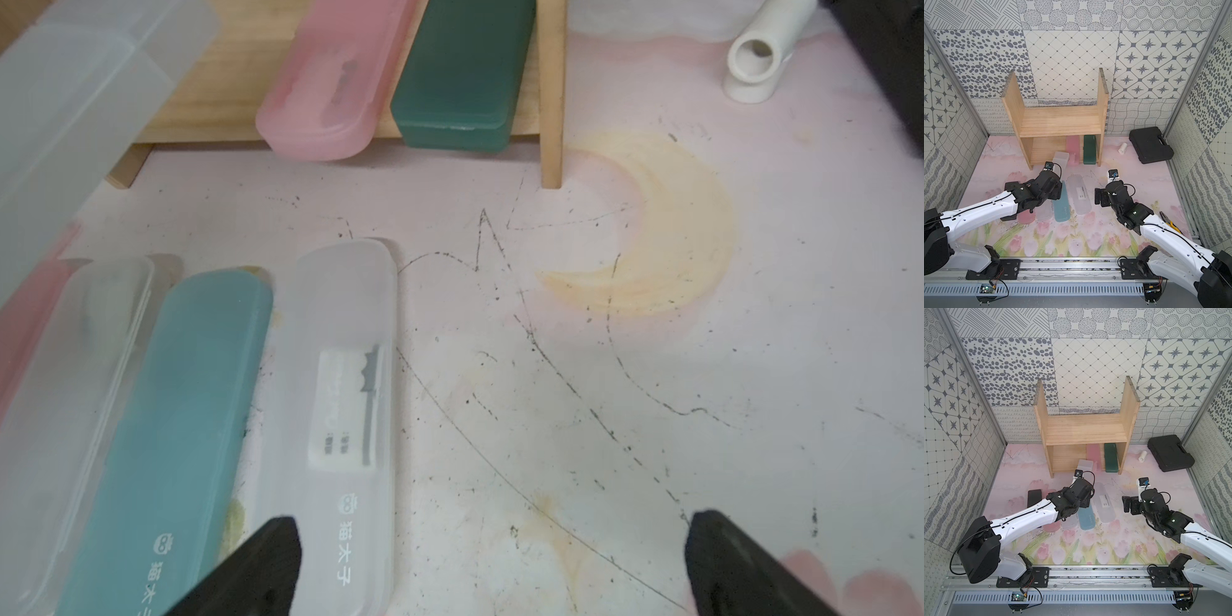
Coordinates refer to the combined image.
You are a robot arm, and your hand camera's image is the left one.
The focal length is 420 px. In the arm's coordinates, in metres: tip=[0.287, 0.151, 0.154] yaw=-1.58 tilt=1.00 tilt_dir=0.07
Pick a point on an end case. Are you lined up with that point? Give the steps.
End case: pixel (343, 437)
Going straight down, the gripper lands at: (523, 548)
Offset right in the picture ≈ -0.100 m
Offset up in the picture ≈ 0.052 m
Picture right, in the arm's axes = (cos(yaw), sin(yaw)) = (cos(-1.58), sin(-1.58)) = (-0.009, -1.000)
Picture up, in the arm's axes = (-sin(yaw), cos(yaw)) = (1.000, -0.009)
Move = offset right · picture right + offset up · picture up = -0.100 · (-0.009, -1.000) + 0.052 · (1.000, -0.009) = (0.053, 0.100) m
New position = tip + move = (0.287, 0.151) + (0.053, 0.100) = (0.340, 0.251) m
Length of the move = √(0.053² + 0.100²) = 0.113 m
Lined up (within 0.02 m)? 0.113 ≥ 0.02, so no
